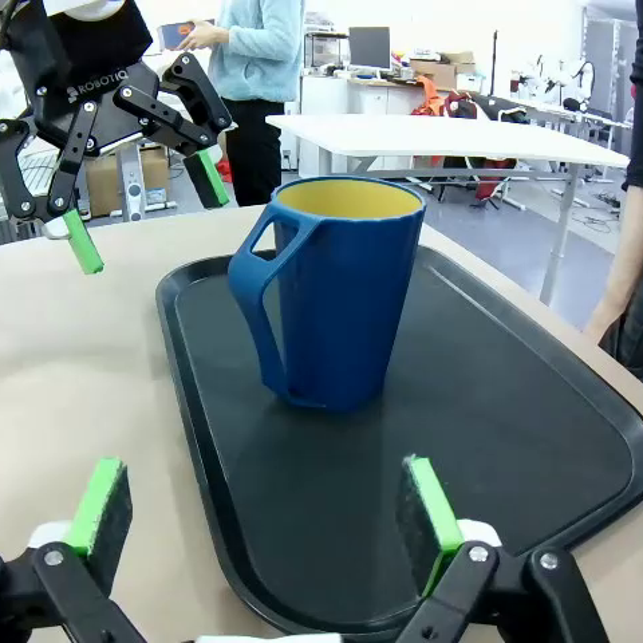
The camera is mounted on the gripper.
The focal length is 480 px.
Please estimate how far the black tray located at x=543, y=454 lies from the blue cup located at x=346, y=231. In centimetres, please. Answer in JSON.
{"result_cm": 17.0}

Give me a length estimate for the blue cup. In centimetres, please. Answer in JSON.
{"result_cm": 13.2}

